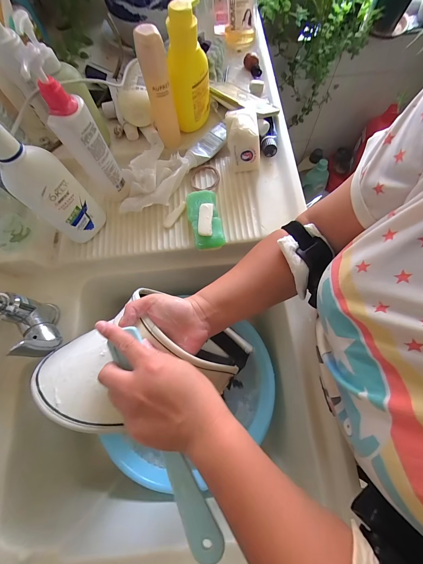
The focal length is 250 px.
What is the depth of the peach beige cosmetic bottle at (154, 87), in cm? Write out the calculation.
Opposite edges: (143, 23), (175, 150)
Physical size ≈ 21.9 cm
Apparent size = √((175 − 143)² + (150 − 23)²) = 131 px
Depth = focal length × physical size / apparent size = 250 × 21.9 / 131 = 41.8 cm
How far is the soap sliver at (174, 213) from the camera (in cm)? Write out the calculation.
Opposite edges: (185, 202), (164, 227)
Physical size ≈ 5.9 cm
Apparent size = √((185 − 164)² + (227 − 202)²) = 33 px
Depth = focal length × physical size / apparent size = 250 × 5.9 / 33 = 44.7 cm
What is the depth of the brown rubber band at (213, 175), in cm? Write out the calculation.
Opposite edges: (190, 177), (220, 177)
Physical size ≈ 5.7 cm
Apparent size = 220 − 190 = 30 px
Depth = focal length × physical size / apparent size = 250 × 5.7 / 30 = 47.5 cm
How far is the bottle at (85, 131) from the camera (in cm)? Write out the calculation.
Opposite edges: (47, 77), (113, 199)
Physical size ≈ 21.4 cm
Apparent size = √((113 − 47)² + (199 − 77)²) = 139 px
Depth = focal length × physical size / apparent size = 250 × 21.4 / 139 = 38.5 cm
